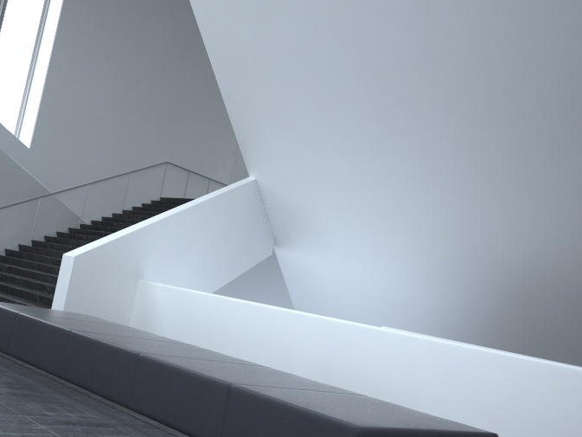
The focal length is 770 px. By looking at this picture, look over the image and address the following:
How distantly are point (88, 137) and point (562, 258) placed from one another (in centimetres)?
1349

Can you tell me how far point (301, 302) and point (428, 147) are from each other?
9210mm

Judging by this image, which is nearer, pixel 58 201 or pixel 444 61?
pixel 444 61

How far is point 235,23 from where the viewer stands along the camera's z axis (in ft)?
43.2

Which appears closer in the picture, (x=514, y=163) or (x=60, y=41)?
(x=514, y=163)

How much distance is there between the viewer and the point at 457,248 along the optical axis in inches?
493

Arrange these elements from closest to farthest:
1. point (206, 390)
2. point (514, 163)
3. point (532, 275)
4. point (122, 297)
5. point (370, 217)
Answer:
point (206, 390), point (514, 163), point (532, 275), point (122, 297), point (370, 217)

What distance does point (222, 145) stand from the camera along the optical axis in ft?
83.6

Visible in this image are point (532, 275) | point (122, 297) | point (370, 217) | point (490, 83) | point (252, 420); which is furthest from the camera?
point (370, 217)

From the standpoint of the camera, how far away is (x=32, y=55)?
62.5 ft

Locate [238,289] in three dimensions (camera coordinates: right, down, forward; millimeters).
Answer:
(-1695, 2267, 24572)

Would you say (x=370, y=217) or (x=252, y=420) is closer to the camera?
(x=252, y=420)

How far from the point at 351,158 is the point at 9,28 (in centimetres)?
1022

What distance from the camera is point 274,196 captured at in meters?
16.7

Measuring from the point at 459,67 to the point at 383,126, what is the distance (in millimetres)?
2276

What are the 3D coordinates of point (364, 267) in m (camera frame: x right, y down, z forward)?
(1.47, 0.99, 15.61)

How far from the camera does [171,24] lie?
74.4 ft

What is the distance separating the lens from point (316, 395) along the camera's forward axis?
219 inches

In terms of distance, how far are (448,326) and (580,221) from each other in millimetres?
5034

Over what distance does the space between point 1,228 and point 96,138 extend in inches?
150

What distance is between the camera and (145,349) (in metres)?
6.47

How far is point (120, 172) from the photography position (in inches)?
844

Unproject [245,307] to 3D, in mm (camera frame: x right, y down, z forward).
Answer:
(-658, 1271, 10985)
